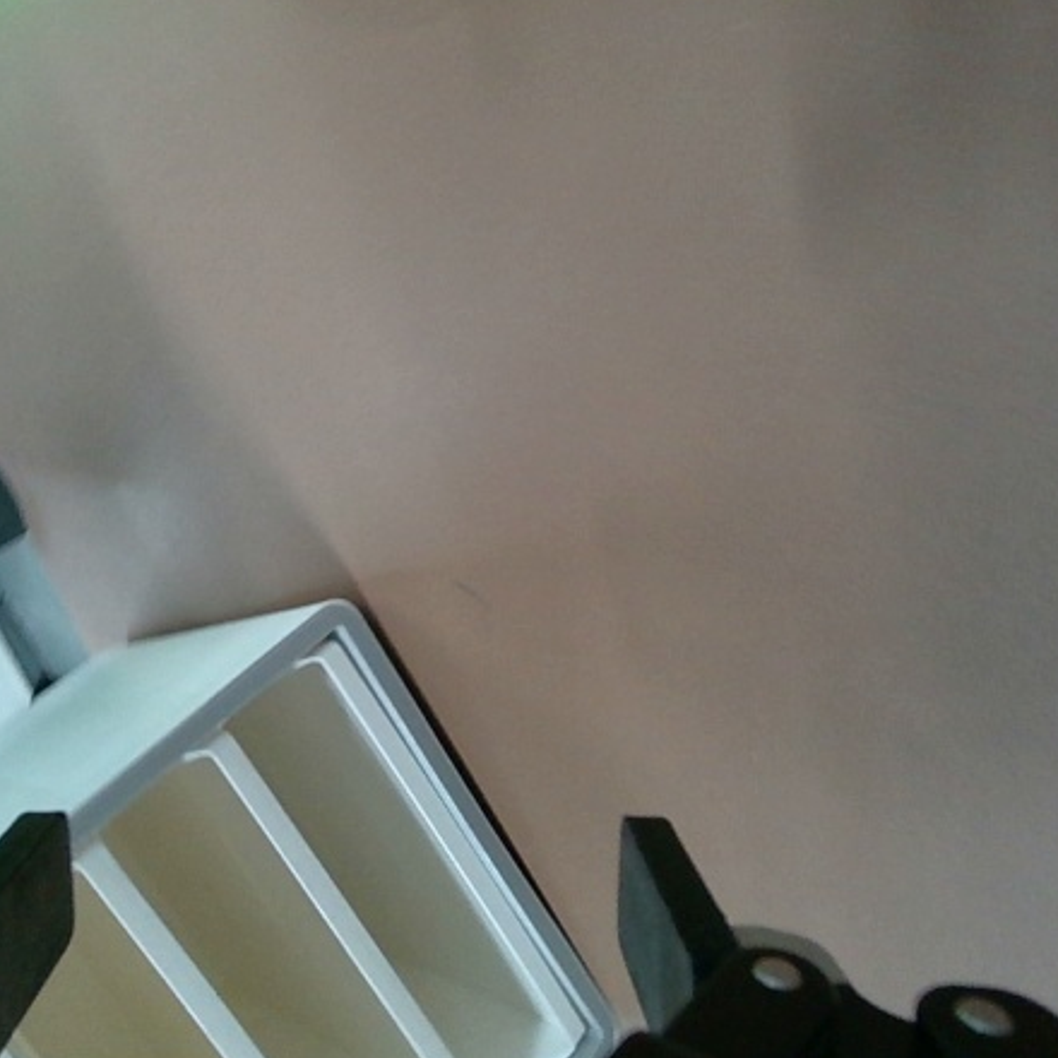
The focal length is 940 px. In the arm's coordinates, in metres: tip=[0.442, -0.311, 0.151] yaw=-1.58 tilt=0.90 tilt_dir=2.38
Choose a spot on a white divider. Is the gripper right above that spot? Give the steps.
White divider: pixel (470, 967)
Where the gripper would land: (735, 457)
Gap right in the image: about -0.066 m
Gap up in the image: about -0.380 m
Image right, in the arm's axes = (cos(yaw), sin(yaw)) = (cos(-1.58), sin(-1.58)) = (-0.009, -1.000)
Image up, in the arm's axes = (-sin(yaw), cos(yaw)) = (1.000, -0.009)
Move = gap right * image right + gap up * image up = -0.066 * (-0.009, -1.000) + (-0.380) * (1.000, -0.009) = (-0.379, 0.069) m
Goal = tip + move = (0.442, -0.311) + (-0.379, 0.069) = (0.063, -0.242) m
Distance to move = sqrt((-0.379)^2 + 0.069^2) = 0.385 m
Lined up (within 0.02 m)? 0.385 >= 0.02, so no
